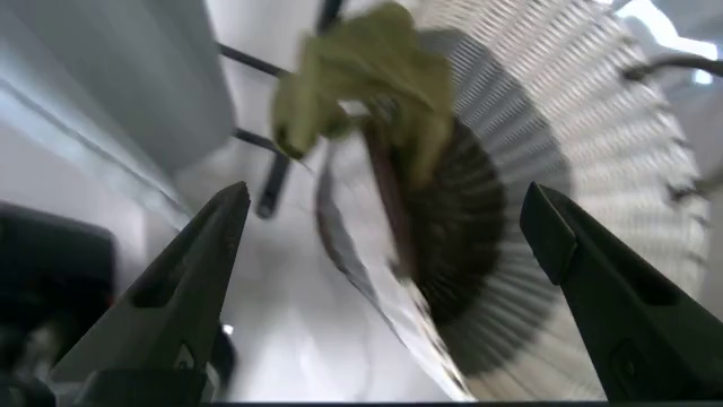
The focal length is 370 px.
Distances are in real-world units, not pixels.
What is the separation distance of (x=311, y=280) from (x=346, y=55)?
575mm

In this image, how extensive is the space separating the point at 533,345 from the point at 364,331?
366 mm

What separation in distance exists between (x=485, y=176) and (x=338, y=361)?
46.7 cm

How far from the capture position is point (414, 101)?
10.56 inches

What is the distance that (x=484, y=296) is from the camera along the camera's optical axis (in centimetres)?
61.5

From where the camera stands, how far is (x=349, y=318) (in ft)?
2.460

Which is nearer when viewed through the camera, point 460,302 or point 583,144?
point 583,144

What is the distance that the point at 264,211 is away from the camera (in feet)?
2.325

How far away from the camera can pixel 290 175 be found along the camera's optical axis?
0.735m

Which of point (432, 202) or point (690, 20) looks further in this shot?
point (690, 20)

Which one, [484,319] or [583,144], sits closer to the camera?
[583,144]

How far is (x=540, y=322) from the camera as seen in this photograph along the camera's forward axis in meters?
0.487

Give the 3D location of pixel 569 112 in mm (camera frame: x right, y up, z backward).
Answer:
(270, 117, -464)

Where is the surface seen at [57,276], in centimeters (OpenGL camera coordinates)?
(-35.1, -8.4, -41.5)

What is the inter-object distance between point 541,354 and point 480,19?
1.421 feet

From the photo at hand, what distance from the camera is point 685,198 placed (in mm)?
365

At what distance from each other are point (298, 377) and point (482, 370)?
39.7cm

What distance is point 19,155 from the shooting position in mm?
616

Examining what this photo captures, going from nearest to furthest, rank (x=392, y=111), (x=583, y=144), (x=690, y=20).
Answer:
(x=392, y=111), (x=583, y=144), (x=690, y=20)

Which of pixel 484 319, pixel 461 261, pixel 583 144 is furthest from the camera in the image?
pixel 461 261

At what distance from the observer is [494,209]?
674 mm

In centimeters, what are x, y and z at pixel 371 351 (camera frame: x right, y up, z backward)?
(2.4, -30.6, -75.5)

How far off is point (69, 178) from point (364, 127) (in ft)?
2.083
